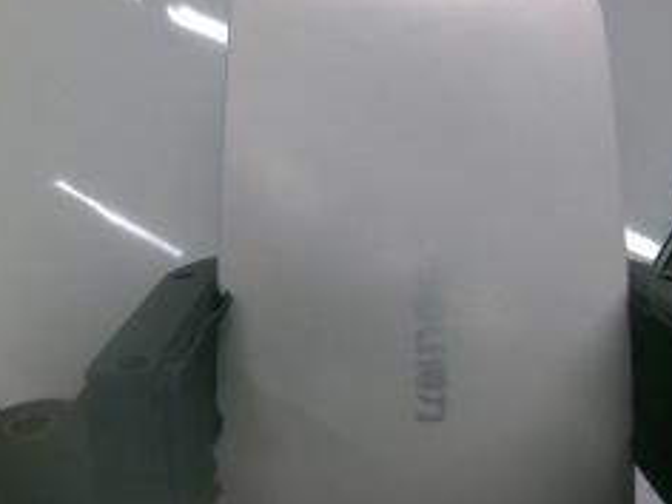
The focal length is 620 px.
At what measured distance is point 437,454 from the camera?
3.20 inches

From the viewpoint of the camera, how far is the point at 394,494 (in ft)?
0.27

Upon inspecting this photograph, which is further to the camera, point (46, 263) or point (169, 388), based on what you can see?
point (46, 263)

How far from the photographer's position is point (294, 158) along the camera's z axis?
0.292ft

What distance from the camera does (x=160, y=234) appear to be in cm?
16.3

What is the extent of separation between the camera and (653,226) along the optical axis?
0.491 feet

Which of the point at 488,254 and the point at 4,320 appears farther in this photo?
the point at 4,320

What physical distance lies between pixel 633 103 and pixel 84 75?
0.474 ft

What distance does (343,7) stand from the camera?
9.4cm

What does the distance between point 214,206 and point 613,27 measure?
0.11m

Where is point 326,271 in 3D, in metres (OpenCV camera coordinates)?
(-0.001, 0.003, 0.086)

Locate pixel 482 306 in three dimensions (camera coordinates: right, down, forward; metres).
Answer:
(0.020, 0.007, 0.084)

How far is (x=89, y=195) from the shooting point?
16.6 centimetres

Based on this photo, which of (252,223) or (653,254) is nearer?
(252,223)

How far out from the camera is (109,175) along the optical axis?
0.17 m

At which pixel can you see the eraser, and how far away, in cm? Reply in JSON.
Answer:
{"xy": [428, 274], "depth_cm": 8.5}

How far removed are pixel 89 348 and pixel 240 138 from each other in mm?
97
